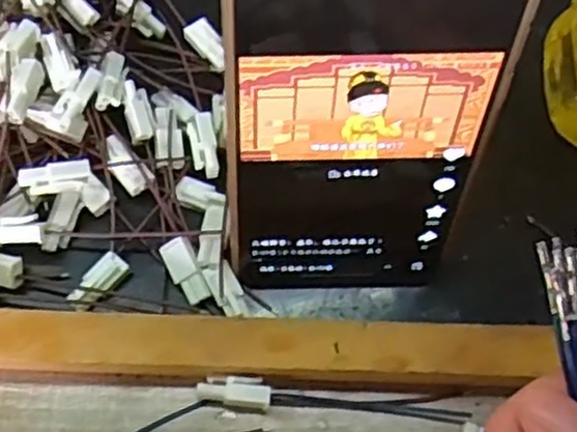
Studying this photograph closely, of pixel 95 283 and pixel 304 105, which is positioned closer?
pixel 304 105

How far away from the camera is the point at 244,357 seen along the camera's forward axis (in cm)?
24.8

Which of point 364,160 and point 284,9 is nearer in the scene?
point 364,160

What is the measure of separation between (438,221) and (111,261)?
0.401 feet

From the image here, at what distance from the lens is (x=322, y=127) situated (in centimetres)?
21.9

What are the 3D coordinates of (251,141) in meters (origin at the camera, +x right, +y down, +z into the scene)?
(-0.011, -0.022, 0.222)

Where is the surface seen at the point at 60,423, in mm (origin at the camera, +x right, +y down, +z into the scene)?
(-81, 73, 256)

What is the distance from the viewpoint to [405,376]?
25.1 cm

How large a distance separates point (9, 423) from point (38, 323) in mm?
39

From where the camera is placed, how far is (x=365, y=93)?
20.9cm

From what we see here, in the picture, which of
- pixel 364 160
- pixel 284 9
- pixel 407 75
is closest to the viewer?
pixel 407 75

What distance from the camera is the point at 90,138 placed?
29.6cm

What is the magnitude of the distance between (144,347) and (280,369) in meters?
0.047

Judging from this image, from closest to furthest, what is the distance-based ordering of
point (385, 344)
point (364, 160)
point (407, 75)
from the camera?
point (407, 75) < point (364, 160) < point (385, 344)

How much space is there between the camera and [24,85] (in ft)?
0.911

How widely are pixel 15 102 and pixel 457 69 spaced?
0.166 metres

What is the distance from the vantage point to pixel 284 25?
378 millimetres

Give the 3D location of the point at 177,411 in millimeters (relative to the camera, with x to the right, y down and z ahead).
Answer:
(-39, 69, 257)

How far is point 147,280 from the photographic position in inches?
11.27

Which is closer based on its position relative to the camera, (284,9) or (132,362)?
(132,362)

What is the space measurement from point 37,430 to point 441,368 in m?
0.142

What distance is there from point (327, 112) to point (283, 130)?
14 millimetres

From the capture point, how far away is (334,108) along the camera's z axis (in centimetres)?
21.4
